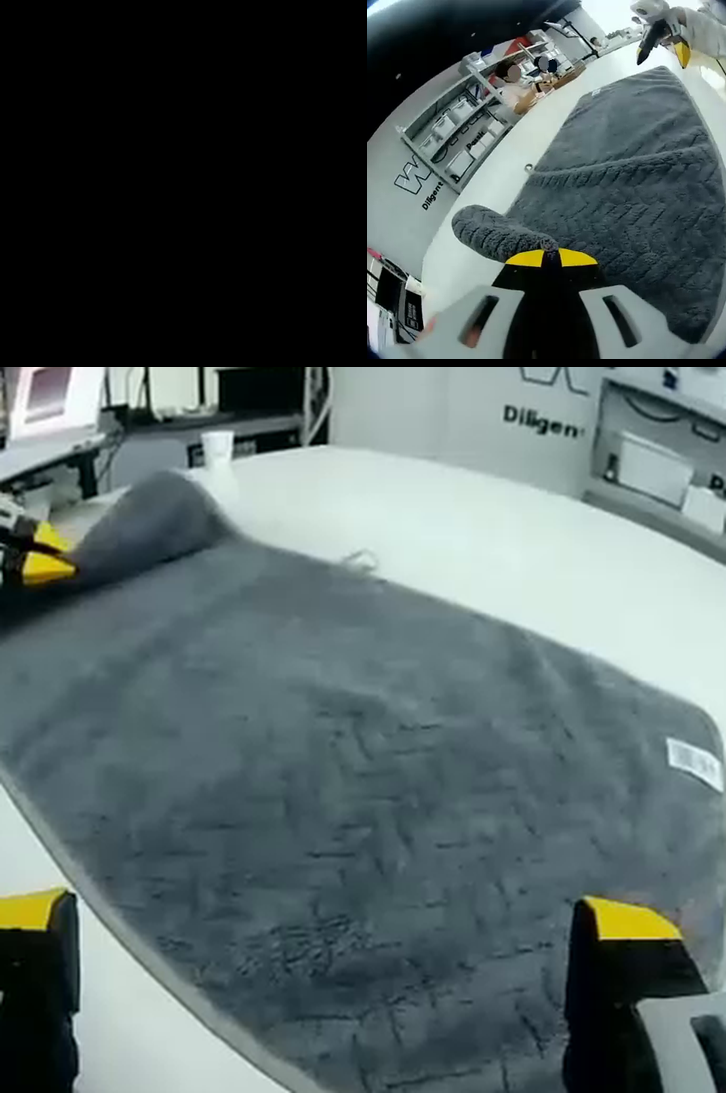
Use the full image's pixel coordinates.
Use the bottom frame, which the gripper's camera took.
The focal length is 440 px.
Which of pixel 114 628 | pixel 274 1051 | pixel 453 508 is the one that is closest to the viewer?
pixel 274 1051

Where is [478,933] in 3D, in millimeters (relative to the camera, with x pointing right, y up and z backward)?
(48, -82, -164)

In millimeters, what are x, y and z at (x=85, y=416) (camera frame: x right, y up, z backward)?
(-427, 499, -475)

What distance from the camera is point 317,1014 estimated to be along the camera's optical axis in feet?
0.448

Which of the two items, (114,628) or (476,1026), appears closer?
(476,1026)

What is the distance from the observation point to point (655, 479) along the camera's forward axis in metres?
1.587

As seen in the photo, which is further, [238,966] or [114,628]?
[114,628]

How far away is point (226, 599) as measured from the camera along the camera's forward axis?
0.346m

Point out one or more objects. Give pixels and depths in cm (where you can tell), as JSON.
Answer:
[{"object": "white label", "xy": [691, 761]}, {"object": "towel", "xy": [348, 767], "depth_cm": 22.5}]

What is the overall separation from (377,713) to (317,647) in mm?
75

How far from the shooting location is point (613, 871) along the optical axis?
0.187 meters

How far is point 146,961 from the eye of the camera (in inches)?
5.66

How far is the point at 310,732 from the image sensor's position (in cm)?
24.2

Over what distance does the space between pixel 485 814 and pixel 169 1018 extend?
0.542 ft

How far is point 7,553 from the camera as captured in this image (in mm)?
260

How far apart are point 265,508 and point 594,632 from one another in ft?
1.496

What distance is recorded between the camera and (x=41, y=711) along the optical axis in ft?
0.761

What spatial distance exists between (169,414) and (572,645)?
342.9 cm
